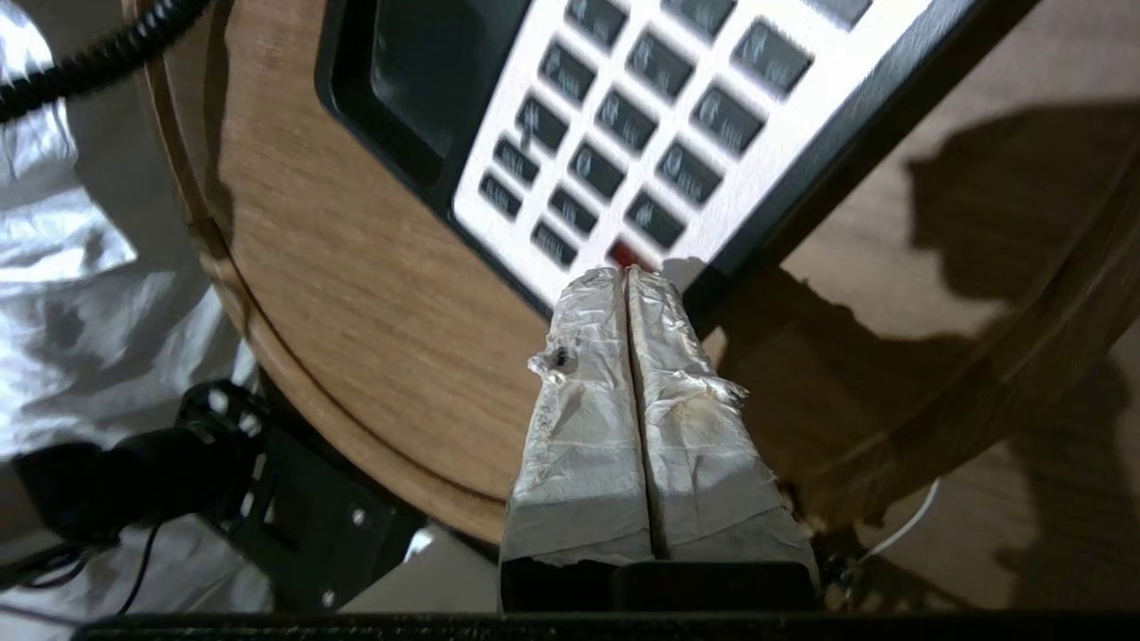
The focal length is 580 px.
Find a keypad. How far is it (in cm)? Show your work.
Position in the image: (623, 118)
Edge pixels: (602, 103), (647, 140)
Apparent size = sqrt((647 - 602)^2 + (140 - 103)^2) = 58 px
Physical size ≈ 1.4 cm
Depth = focal length * physical size / apparent size = 580 * 1.4 / 58 = 14.0 cm
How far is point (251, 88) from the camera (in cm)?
24.4
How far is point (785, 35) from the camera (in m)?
0.111
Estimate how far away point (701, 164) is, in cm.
12.9
